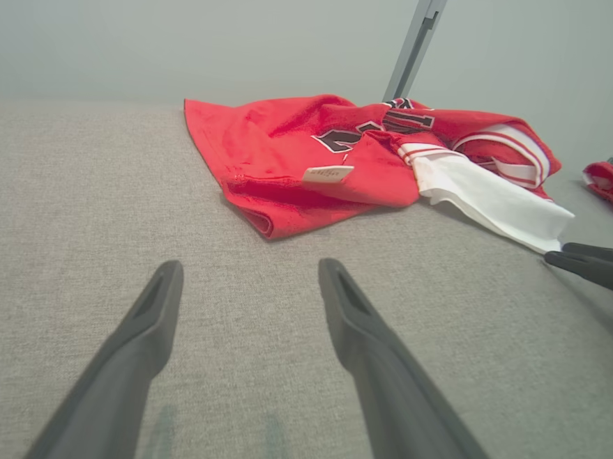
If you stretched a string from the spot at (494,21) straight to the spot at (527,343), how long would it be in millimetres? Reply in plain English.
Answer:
Around 820 mm, point to point.
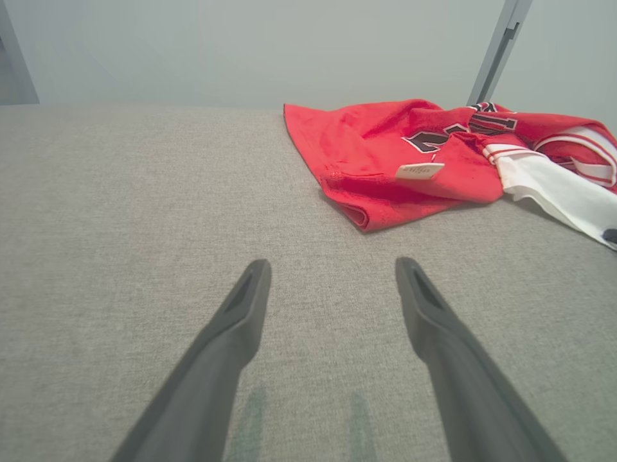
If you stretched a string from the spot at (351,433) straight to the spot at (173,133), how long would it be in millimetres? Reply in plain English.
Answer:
Around 296 mm, point to point.
